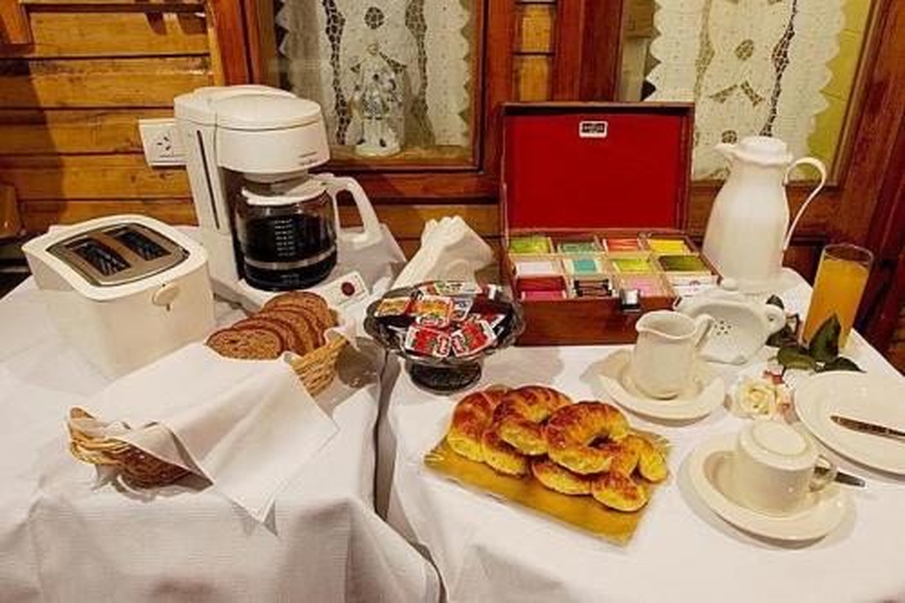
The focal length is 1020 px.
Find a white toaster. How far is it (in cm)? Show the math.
Location: (123, 288)
Opposite edges: (26, 256), (212, 317)
Span in pixels = sqrt((212 - 26)**2 + (317 - 256)**2) = 196 px
Real span ~ 24.0 cm
Depth = focal length * real span / span in pixels = 1020 * 24.0 / 196 = 124.9 cm
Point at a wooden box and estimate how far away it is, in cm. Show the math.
Location: (598, 209)
Opposite edges: (589, 343), (603, 104)
Span in pixels = sqrt((603 - 589)**2 + (343 - 104)**2) = 239 px
Real span ~ 35.9 cm
Depth = focal length * real span / span in pixels = 1020 * 35.9 / 239 = 153.2 cm
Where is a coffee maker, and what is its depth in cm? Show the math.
Location: (265, 191)
Opposite edges: (223, 87), (304, 287)
Span in pixels = sqrt((304 - 223)**2 + (287 - 87)**2) = 216 px
Real span ~ 29.6 cm
Depth = focal length * real span / span in pixels = 1020 * 29.6 / 216 = 139.8 cm
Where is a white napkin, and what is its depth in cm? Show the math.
Location: (218, 421)
Opposite edges: (98, 393), (323, 444)
Span in pixels = sqrt((323 - 98)**2 + (444 - 393)**2) = 231 px
Real span ~ 26.2 cm
Depth = focal length * real span / span in pixels = 1020 * 26.2 / 231 = 115.7 cm
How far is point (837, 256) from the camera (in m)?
1.34
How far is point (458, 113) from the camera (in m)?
1.66
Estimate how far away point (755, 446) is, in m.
1.08
